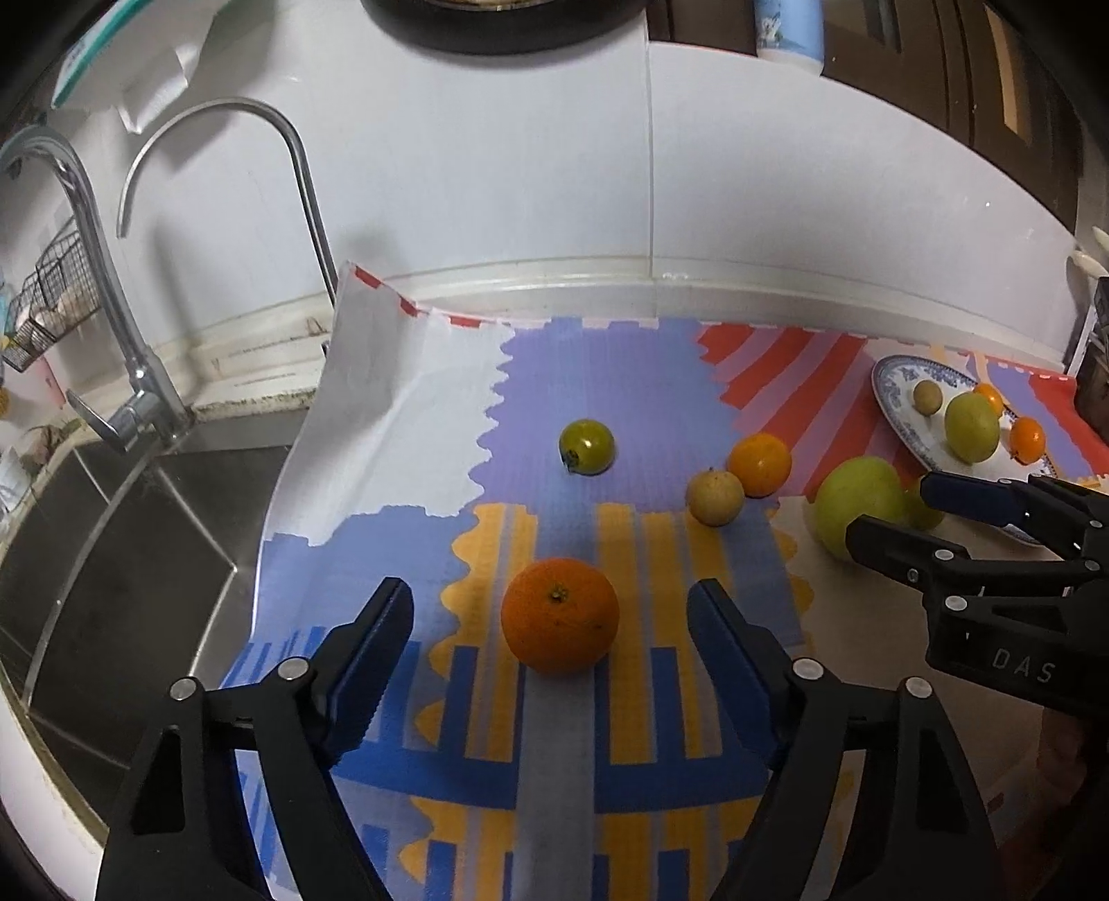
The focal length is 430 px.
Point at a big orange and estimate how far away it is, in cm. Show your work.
Pixel: (560, 608)
Edges: (500, 616), (619, 616)
Span in the image = 619 − 500 = 119 px
Physical span ≈ 3.9 cm
Depth = focal length × physical span / span in the image = 430 × 3.9 / 119 = 14.1 cm
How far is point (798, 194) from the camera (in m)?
0.25
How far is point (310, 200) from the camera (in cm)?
19.2
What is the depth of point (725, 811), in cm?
9.9
